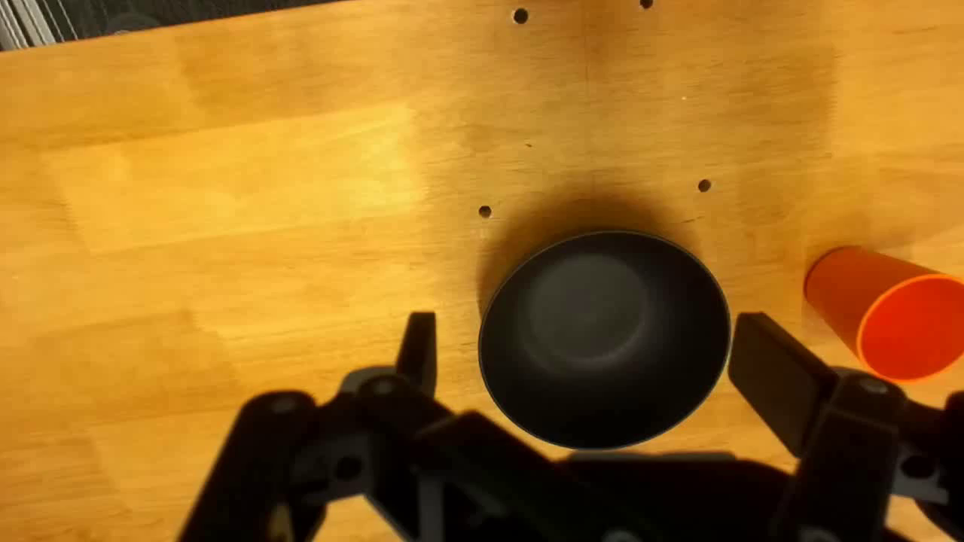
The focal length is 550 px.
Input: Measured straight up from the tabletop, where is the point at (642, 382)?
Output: 1.0 inches.
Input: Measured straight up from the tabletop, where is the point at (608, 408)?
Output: 1.3 inches.
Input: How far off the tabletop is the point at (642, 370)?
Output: 0.7 inches.
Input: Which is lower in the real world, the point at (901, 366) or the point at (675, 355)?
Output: The point at (675, 355).
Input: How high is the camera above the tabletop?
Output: 15.8 inches.
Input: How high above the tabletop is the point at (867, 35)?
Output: 0.0 inches.
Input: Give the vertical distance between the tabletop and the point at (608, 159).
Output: 0.0 inches.
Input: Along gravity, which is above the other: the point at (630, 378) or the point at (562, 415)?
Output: The point at (562, 415).
